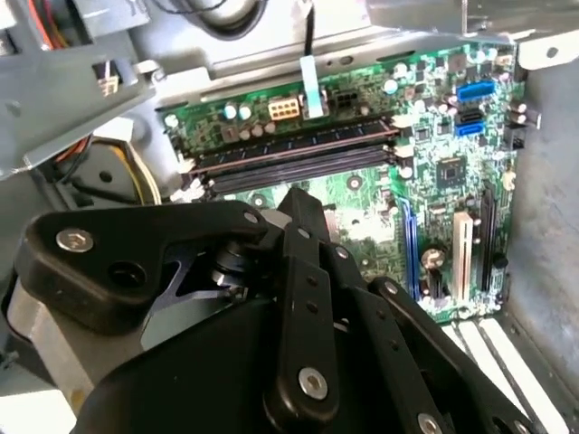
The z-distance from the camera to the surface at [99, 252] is 7 centimeters.
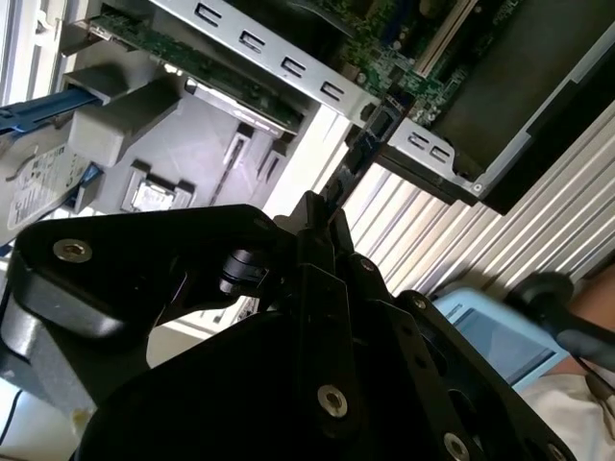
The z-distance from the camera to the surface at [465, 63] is 33 centimeters.
